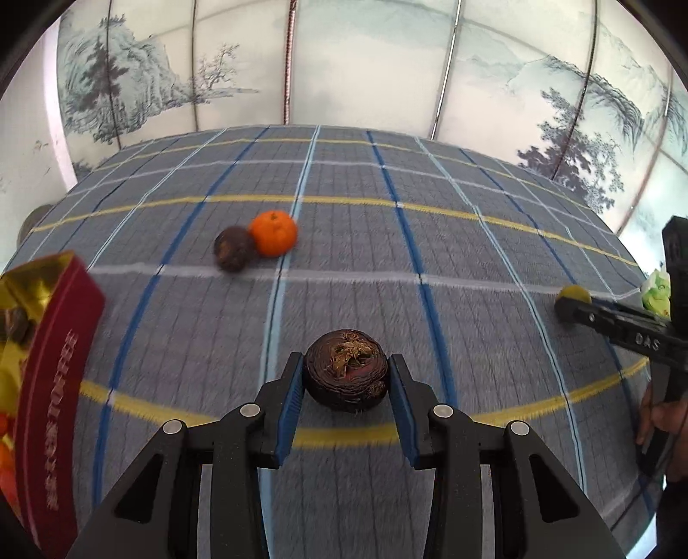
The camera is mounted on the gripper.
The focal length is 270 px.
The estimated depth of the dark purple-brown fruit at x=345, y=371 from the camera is 98 millimeters.
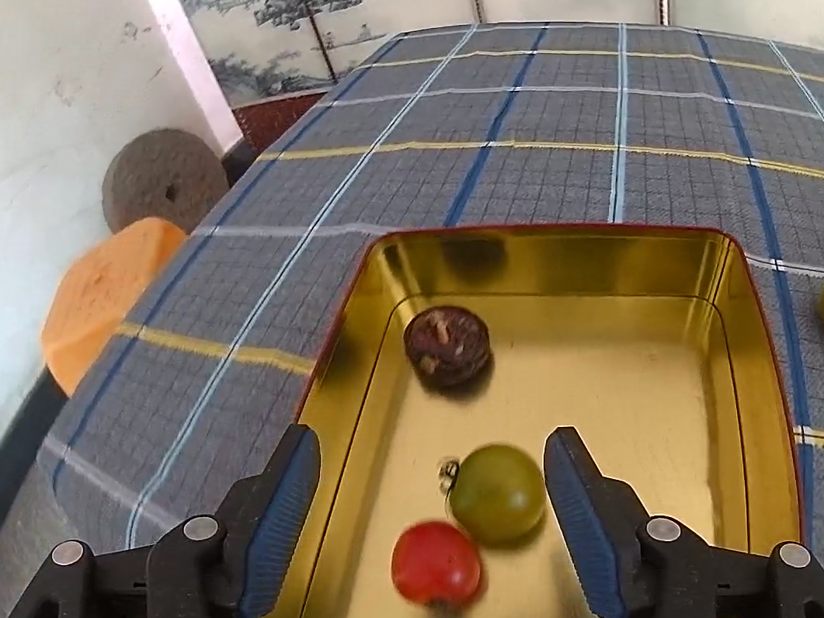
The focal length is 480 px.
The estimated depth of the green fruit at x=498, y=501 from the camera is 156 millimeters.
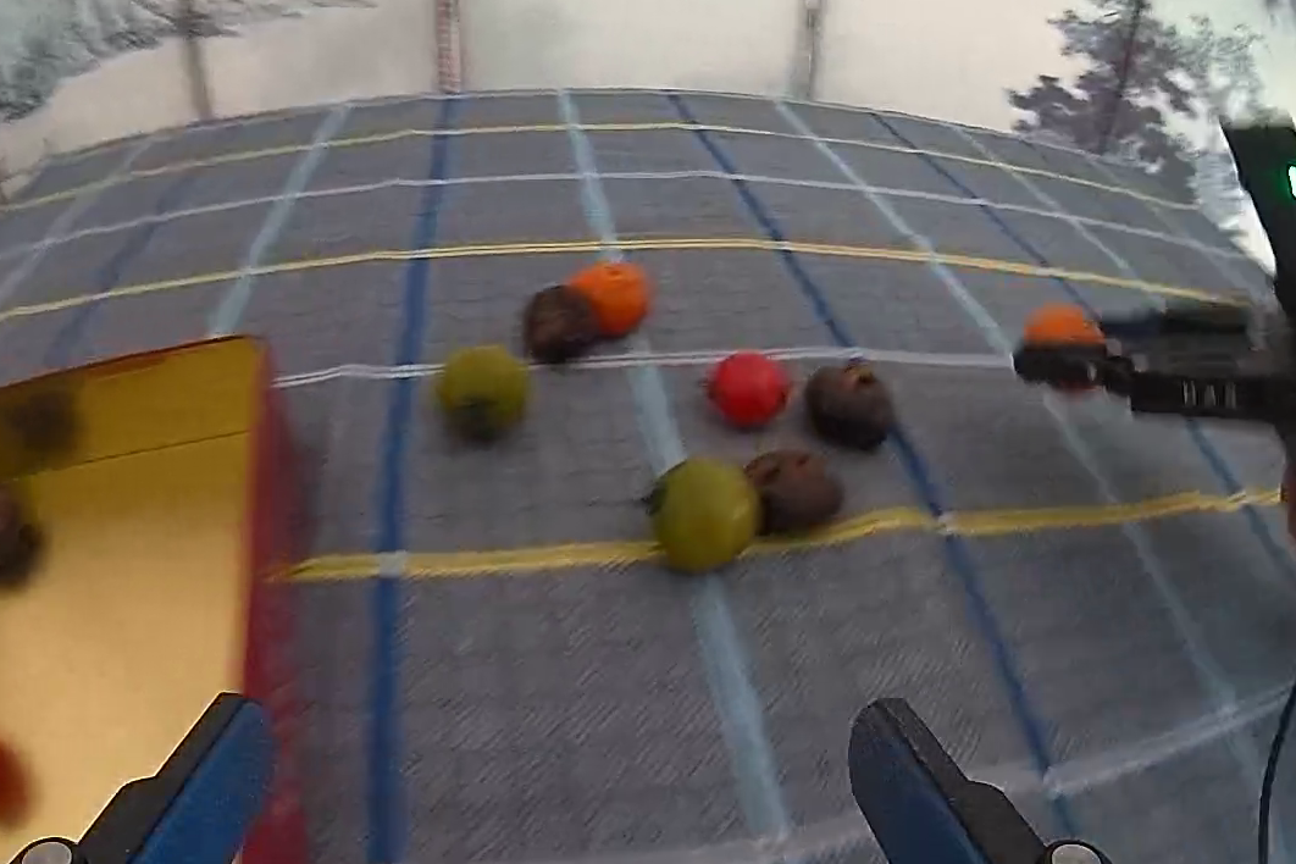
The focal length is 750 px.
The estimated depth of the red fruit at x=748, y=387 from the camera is 282 millimeters.
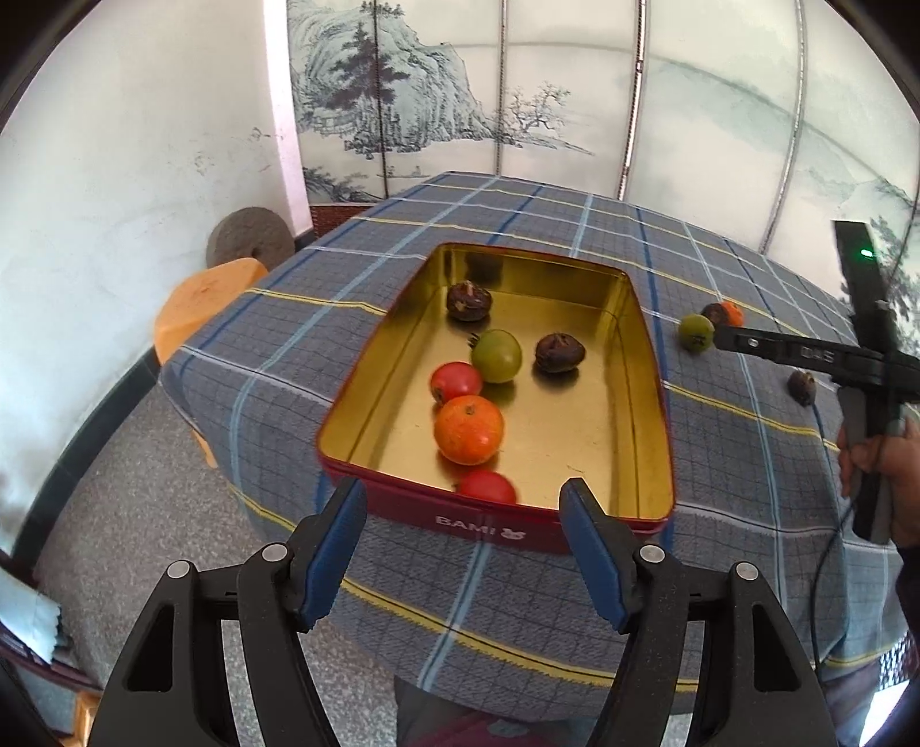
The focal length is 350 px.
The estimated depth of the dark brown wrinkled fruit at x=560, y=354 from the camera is 243 millimeters.
